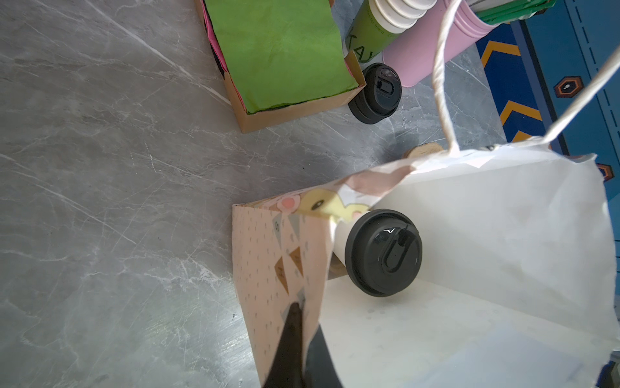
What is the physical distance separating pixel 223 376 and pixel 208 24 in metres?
0.439

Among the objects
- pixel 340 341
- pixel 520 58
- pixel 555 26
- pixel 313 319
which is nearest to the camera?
pixel 313 319

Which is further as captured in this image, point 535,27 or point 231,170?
point 535,27

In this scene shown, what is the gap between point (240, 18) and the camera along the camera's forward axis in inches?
12.03

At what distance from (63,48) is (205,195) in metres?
0.238

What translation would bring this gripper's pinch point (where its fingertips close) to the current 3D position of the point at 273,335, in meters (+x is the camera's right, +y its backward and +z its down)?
(-0.016, -0.024, 0.024)

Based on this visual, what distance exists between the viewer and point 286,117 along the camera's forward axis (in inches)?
13.25

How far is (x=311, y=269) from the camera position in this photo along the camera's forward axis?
0.250ft

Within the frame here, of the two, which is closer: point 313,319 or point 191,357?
point 313,319

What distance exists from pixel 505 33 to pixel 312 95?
2.140ft

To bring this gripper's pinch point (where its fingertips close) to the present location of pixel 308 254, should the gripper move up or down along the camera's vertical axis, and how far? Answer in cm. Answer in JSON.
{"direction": "up", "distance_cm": 2.9}

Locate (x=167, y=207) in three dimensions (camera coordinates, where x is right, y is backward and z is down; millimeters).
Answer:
(-178, -286, 20)

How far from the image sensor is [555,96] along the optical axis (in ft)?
1.801

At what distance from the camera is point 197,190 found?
30.1cm

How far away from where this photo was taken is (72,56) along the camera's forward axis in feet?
0.890

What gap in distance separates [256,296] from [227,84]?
26.6 centimetres

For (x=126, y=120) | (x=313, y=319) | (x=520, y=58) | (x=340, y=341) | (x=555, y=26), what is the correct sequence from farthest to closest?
1. (x=520, y=58)
2. (x=555, y=26)
3. (x=126, y=120)
4. (x=340, y=341)
5. (x=313, y=319)

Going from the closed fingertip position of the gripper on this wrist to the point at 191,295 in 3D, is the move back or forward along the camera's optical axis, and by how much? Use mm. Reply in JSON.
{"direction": "forward", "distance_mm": 187}

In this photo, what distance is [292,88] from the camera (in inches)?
12.48

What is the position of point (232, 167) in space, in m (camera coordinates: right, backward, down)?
(-0.105, -0.321, -0.031)

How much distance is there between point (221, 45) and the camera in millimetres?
289

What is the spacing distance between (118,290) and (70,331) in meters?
0.054

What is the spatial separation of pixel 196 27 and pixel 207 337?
0.414 metres

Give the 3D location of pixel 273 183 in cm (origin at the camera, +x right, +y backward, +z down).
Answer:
(-4.7, -33.8, -1.1)

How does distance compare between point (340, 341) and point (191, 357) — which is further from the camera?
point (191, 357)

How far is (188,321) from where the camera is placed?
278 mm

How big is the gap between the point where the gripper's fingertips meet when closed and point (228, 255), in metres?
0.235
